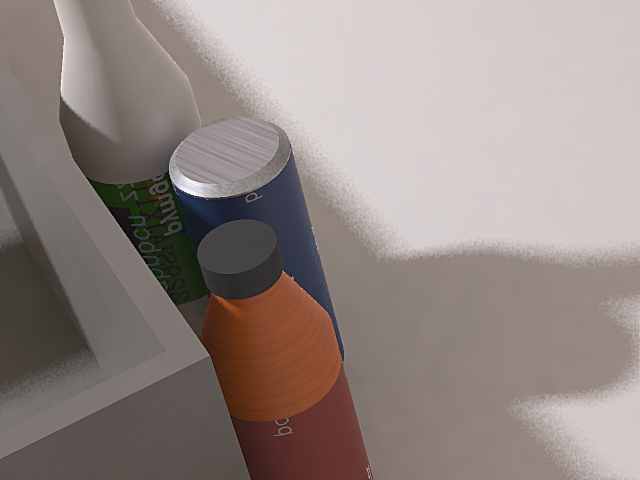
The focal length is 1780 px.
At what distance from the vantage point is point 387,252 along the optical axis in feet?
2.91

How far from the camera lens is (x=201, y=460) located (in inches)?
24.93

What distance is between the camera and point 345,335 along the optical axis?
2.787 feet

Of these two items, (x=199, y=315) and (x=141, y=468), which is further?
(x=199, y=315)

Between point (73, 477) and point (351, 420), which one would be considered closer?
point (73, 477)

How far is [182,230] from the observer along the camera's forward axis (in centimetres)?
80.2

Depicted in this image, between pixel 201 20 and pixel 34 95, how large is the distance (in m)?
0.11

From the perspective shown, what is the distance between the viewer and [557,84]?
3.162 feet

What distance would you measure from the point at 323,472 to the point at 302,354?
6.0 cm

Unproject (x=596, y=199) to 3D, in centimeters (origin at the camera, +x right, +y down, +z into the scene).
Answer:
(13.8, -2.0, 88.8)

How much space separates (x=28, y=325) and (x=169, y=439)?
29.1cm

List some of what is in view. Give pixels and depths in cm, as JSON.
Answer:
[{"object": "bottle", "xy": [277, 362], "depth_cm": 66.6}]

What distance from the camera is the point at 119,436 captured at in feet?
2.00

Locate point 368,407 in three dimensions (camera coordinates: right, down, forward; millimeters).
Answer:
(22, 76, 811)

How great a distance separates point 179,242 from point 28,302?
137 millimetres

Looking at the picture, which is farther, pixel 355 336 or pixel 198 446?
pixel 355 336

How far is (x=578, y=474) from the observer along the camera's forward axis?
0.76 metres

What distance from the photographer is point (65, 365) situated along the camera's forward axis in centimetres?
86.7
